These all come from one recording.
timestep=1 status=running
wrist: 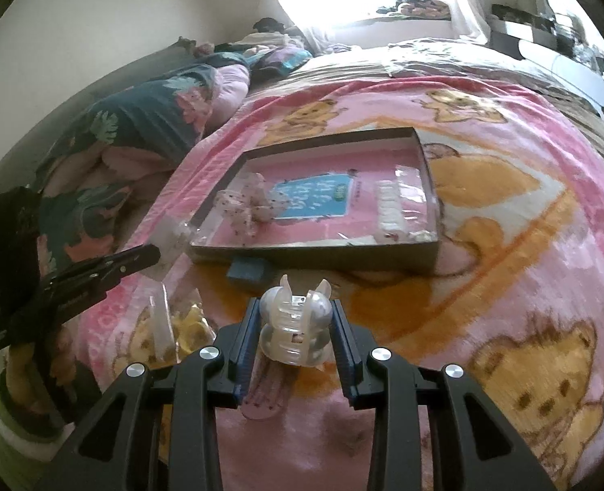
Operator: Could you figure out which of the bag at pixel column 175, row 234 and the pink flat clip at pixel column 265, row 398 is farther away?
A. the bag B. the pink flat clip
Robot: A
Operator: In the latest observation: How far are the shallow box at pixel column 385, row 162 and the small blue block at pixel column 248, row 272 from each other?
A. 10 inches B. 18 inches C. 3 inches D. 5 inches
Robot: A
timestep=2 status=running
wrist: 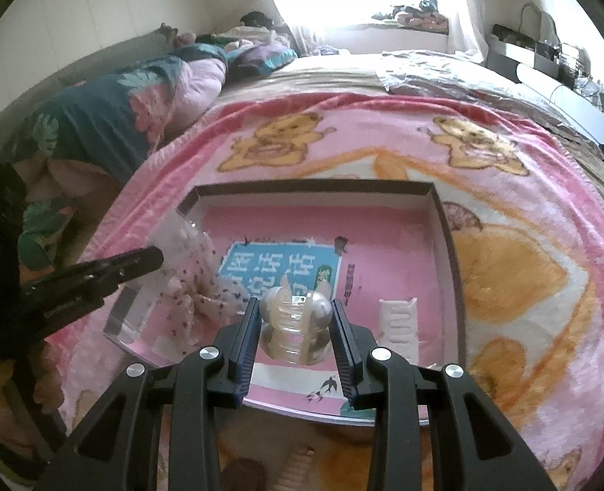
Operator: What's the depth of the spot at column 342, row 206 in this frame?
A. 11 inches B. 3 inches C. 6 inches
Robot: A
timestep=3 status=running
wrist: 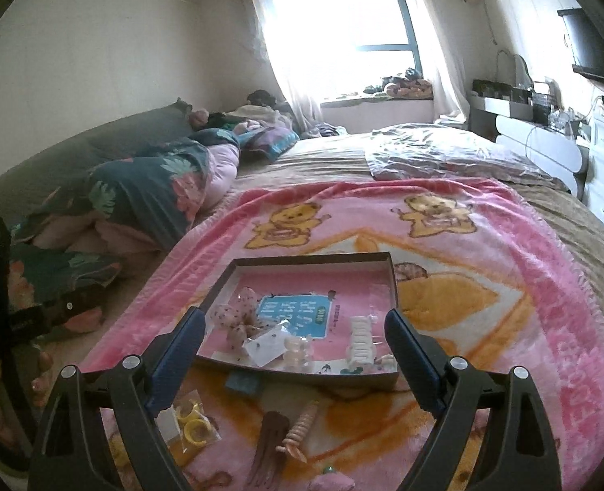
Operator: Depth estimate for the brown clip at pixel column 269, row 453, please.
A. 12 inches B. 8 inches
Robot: B
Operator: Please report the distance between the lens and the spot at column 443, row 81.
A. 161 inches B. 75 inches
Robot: B
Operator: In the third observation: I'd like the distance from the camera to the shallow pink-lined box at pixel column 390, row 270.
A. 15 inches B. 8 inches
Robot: A
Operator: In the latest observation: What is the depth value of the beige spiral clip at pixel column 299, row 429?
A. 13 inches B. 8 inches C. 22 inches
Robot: B
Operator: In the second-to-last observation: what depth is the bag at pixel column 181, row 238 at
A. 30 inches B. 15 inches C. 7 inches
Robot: C
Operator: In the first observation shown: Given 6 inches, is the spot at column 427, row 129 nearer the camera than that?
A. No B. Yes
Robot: A
